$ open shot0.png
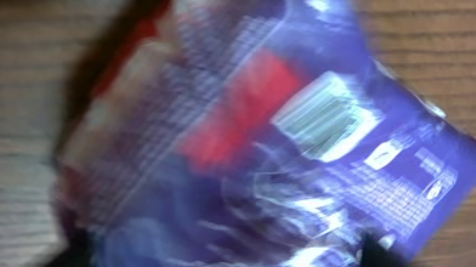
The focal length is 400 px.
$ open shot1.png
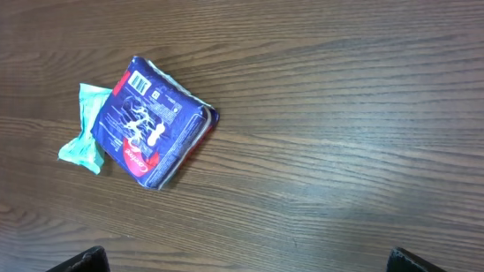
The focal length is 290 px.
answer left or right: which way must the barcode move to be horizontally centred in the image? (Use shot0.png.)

left

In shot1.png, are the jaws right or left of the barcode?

right

